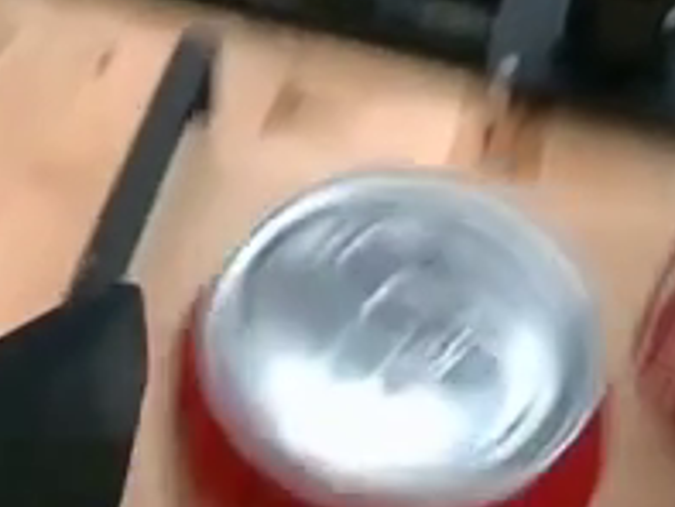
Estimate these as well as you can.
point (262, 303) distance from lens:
16 cm
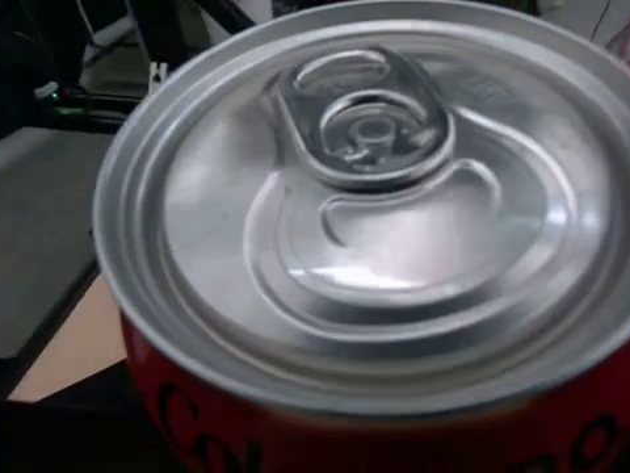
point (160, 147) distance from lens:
9 cm
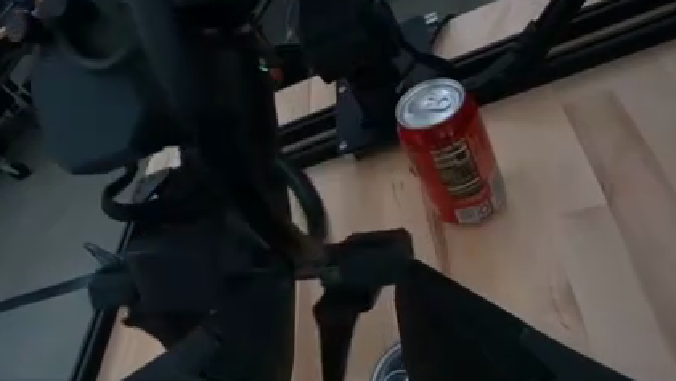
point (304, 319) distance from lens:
48 cm
